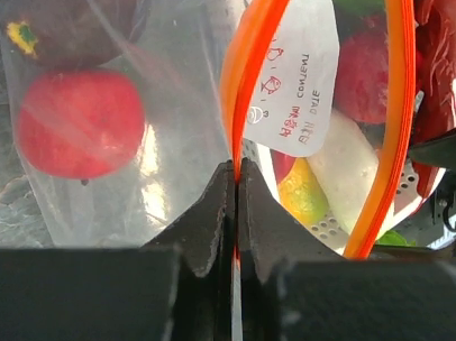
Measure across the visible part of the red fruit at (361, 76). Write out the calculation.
Actual size ≈ 7.1 cm
Opposite edges: (359, 121), (364, 32)
Size in pixels = √((364 - 359)² + (121 - 32)²) = 89 px
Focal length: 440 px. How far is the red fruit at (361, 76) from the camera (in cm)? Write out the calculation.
Distance from the camera = focal length · actual size / size in pixels = 440 · 7.1 / 89 = 35.1 cm
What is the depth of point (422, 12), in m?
0.33
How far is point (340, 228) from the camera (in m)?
0.38
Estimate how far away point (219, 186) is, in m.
0.12
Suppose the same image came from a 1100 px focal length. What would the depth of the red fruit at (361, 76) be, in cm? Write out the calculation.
Distance from the camera = focal length · actual size / size in pixels = 1100 · 7.1 / 89 = 87.8 cm
